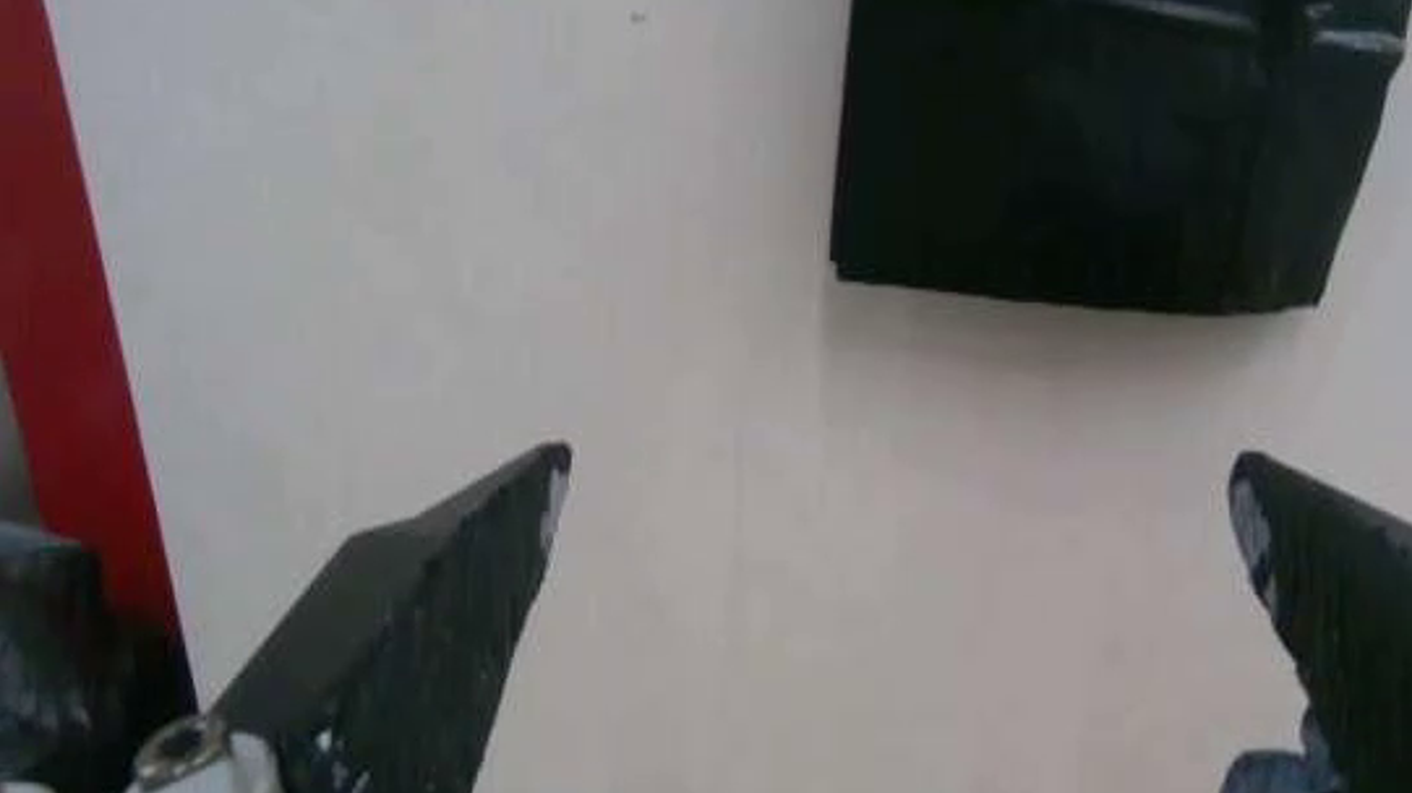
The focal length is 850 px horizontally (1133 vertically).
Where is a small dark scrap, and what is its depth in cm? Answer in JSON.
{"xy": [371, 692], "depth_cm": 8.0}
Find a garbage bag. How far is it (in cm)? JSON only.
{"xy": [1126, 50], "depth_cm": 42.7}
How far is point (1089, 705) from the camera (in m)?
0.63
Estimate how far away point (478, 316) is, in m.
0.47
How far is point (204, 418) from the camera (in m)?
0.47
